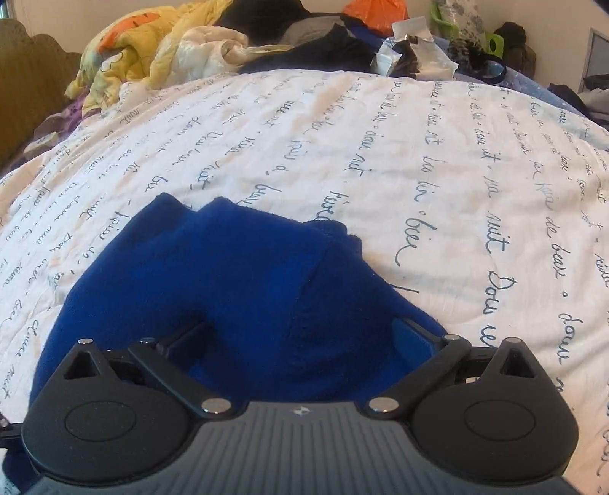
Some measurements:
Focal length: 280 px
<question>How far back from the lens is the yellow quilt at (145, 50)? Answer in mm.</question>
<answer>558</answer>
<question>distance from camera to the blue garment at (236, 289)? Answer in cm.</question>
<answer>15</answer>
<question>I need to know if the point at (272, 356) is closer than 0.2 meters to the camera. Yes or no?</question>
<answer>Yes.</answer>
